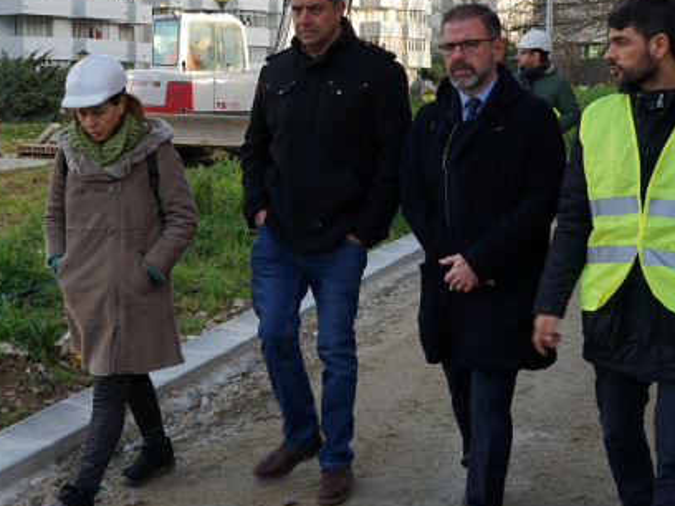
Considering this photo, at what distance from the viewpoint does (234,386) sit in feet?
21.3

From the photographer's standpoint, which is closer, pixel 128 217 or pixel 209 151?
pixel 128 217

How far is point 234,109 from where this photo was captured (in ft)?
66.3

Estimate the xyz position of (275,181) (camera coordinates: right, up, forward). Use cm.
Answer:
(-27, 31, 475)

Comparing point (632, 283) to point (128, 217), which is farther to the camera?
point (128, 217)

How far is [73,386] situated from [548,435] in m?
2.54

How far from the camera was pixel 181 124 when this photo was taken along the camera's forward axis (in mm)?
18385

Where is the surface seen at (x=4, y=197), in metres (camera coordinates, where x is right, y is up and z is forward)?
(-4.51, 0.75, 14.85)

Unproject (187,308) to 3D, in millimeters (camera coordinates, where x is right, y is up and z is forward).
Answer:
(-1055, -387, 7845)

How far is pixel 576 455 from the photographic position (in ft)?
17.2

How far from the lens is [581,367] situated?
22.1 feet

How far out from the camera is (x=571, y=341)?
741 cm

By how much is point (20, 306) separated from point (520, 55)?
3.78 m

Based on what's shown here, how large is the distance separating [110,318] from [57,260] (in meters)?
0.36

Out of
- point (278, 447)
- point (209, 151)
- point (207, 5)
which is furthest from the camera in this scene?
point (207, 5)

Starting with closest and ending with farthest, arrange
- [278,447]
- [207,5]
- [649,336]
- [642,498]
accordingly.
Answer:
1. [649,336]
2. [642,498]
3. [278,447]
4. [207,5]

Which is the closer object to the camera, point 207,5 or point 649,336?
point 649,336

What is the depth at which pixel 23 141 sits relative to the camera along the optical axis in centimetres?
2607

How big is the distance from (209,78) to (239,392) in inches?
565

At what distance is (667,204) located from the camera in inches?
136

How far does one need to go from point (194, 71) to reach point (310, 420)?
15.9m

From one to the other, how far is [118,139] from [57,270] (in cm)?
60

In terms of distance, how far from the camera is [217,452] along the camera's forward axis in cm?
536
